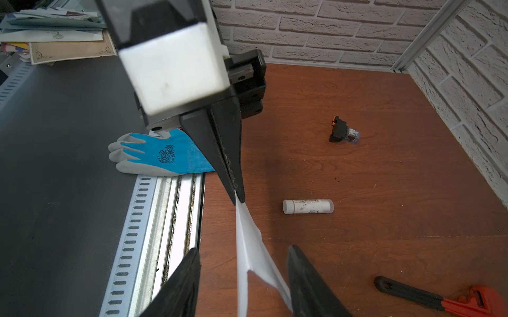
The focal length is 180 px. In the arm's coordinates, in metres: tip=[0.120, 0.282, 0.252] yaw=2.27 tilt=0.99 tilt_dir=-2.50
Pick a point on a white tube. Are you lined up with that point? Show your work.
White tube: pixel (307, 206)
Spot straight below the gripper: (228, 261)
Gap right in the picture ≈ 0.151 m
Gap up in the picture ≈ 0.088 m
Picture right, in the arm's axes = (cos(yaw), sin(yaw)) = (cos(2.27), sin(2.27)) = (-0.644, 0.765)
Picture up, in the arm's axes = (-sin(yaw), cos(yaw)) = (-0.765, -0.644)
Move = gap right × picture right + gap up × picture up = 0.151 × (-0.644, 0.765) + 0.088 × (-0.765, -0.644) = (-0.165, 0.059) m
Goal = tip + move = (0.120, 0.282) + (-0.165, 0.059) = (-0.045, 0.341) m
Length of the move = √((-0.165)² + 0.059²) = 0.175 m
Lined up (within 0.02 m)? 0.175 ≥ 0.02, so no
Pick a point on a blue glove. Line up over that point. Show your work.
Blue glove: pixel (162, 155)
Spot straight below the gripper: (228, 261)
Gap right in the picture ≈ -0.146 m
Gap up in the picture ≈ 0.183 m
Picture right, in the arm's axes = (cos(yaw), sin(yaw)) = (cos(2.27), sin(2.27)) = (-0.644, 0.765)
Picture up, in the arm's axes = (-sin(yaw), cos(yaw)) = (-0.765, -0.644)
Move = gap right × picture right + gap up × picture up = -0.146 × (-0.644, 0.765) + 0.183 × (-0.765, -0.644) = (-0.046, -0.230) m
Goal = tip + move = (0.120, 0.282) + (-0.046, -0.230) = (0.074, 0.052) m
Length of the move = √((-0.046)² + (-0.230)²) = 0.235 m
Lined up to begin with (within 0.02 m)? 0.235 ≥ 0.02, so no
